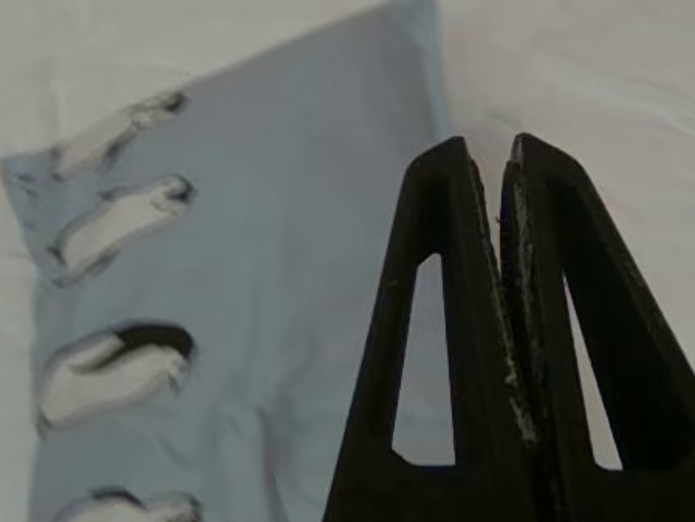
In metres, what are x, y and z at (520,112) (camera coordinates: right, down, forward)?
(0.155, -0.133, 0.878)

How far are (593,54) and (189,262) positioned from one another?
0.47 metres

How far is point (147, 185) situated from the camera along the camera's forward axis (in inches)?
26.70

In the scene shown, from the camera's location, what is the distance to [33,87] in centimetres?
102.7

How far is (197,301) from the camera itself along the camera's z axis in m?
0.60

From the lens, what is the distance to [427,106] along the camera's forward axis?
28.85 inches

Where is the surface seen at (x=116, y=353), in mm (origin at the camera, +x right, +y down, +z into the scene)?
(-137, 55, 610)

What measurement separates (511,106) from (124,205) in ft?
1.22

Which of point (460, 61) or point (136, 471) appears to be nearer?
point (136, 471)

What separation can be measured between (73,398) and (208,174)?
0.534 ft

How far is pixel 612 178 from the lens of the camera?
799 mm

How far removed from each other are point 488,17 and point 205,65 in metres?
0.28

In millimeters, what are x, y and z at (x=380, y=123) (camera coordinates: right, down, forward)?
(22, -95, 684)

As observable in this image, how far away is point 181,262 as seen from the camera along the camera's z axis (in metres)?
0.63

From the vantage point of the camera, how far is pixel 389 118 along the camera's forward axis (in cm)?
69.5

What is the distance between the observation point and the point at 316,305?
575mm

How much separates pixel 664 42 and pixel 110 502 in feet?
2.10

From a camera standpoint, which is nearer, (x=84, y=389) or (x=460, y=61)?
(x=84, y=389)

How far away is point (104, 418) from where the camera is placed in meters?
0.59

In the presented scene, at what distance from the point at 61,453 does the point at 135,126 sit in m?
0.25
